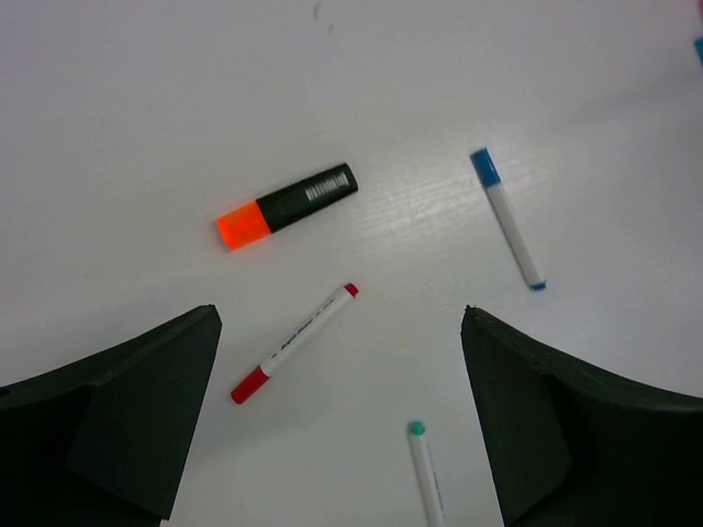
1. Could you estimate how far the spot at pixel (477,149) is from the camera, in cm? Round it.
I'd say 34 cm.
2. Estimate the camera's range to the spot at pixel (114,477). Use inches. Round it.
The spot at pixel (114,477) sits about 3 in away.
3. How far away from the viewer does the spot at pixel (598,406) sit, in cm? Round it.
It's about 7 cm away.
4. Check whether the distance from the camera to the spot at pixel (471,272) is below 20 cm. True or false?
false
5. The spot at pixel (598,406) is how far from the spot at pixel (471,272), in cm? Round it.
28 cm or so.
